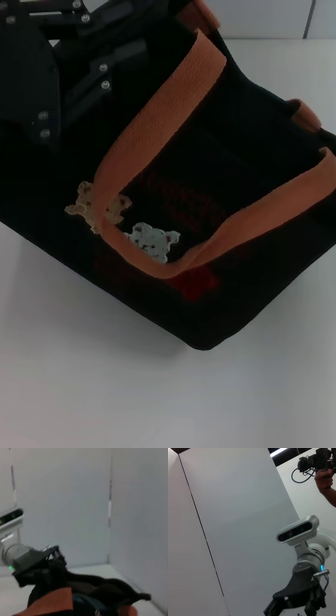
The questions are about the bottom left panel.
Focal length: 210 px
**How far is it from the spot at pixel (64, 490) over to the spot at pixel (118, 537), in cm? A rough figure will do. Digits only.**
30

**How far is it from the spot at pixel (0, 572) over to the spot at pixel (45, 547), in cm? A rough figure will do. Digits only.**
21

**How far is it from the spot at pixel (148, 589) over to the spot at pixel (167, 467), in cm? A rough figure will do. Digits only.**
40

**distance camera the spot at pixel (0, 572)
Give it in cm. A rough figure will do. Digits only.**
87

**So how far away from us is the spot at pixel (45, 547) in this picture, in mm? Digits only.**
902

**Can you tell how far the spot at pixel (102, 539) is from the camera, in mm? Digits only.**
979

